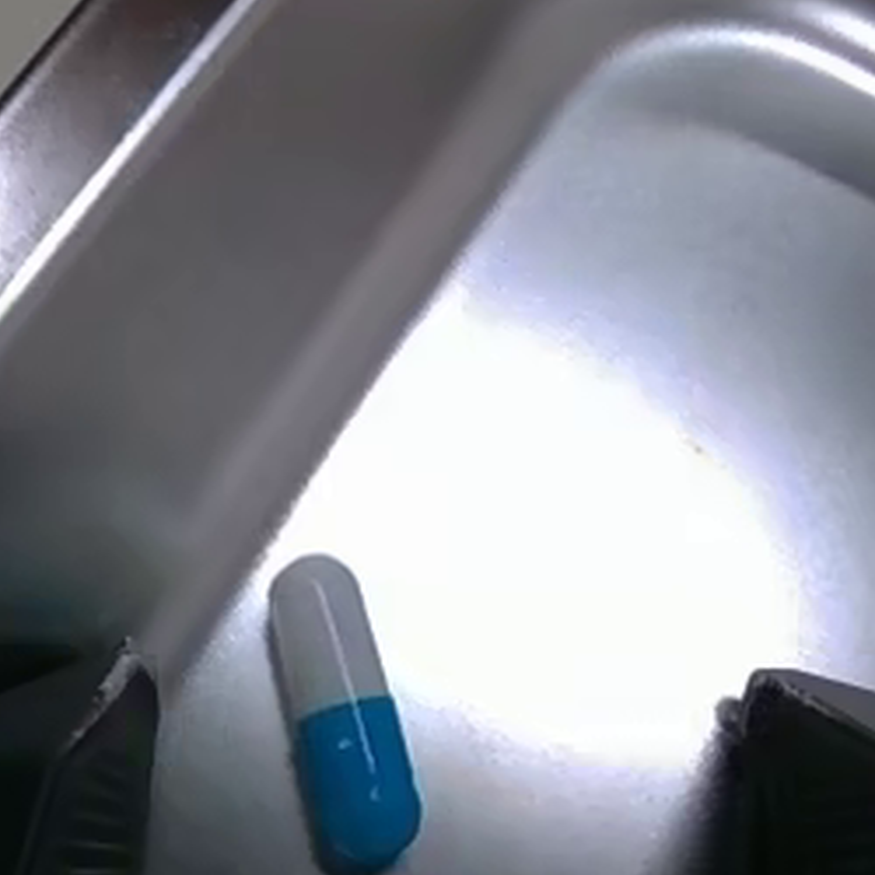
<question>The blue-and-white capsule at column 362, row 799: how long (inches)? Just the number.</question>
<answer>0.9</answer>
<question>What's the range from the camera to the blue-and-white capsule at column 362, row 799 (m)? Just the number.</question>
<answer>0.097</answer>
